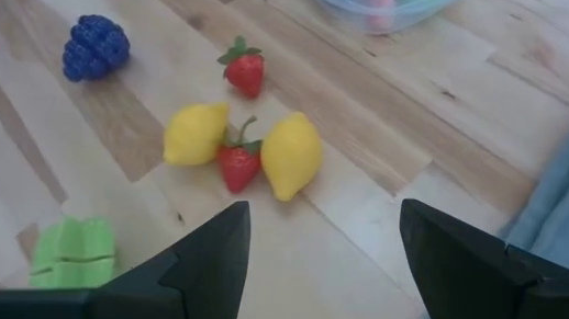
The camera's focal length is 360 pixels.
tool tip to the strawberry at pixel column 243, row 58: 21.5 cm
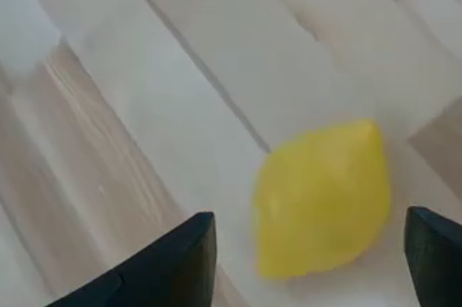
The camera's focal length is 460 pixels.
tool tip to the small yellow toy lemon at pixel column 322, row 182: 3.1 cm
